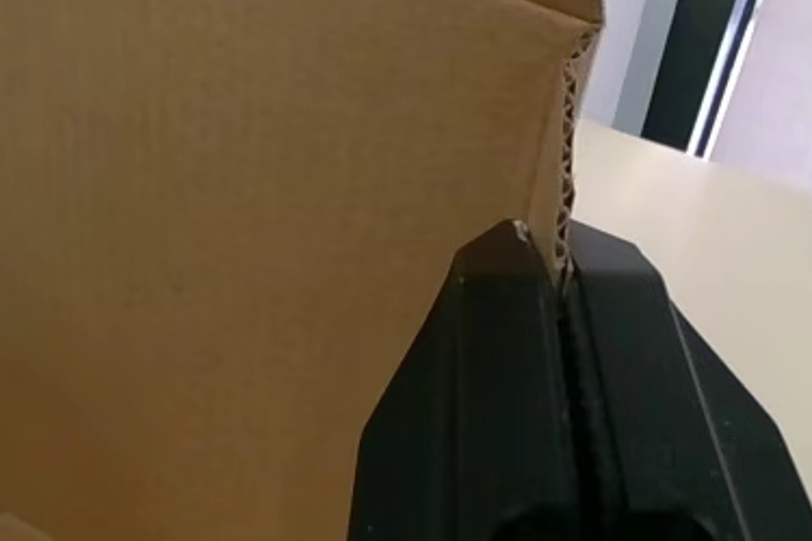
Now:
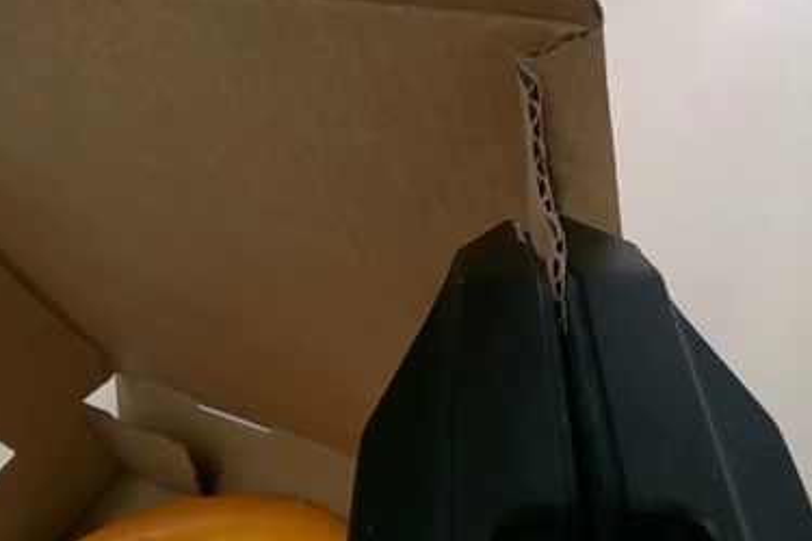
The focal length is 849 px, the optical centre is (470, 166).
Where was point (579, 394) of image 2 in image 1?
on the gripper
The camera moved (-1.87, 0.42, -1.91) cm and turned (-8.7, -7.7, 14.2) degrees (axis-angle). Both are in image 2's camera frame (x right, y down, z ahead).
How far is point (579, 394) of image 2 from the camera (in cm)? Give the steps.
In image 1: it moves with the camera, so can't triangulate
Depth ≈ 6.8 cm
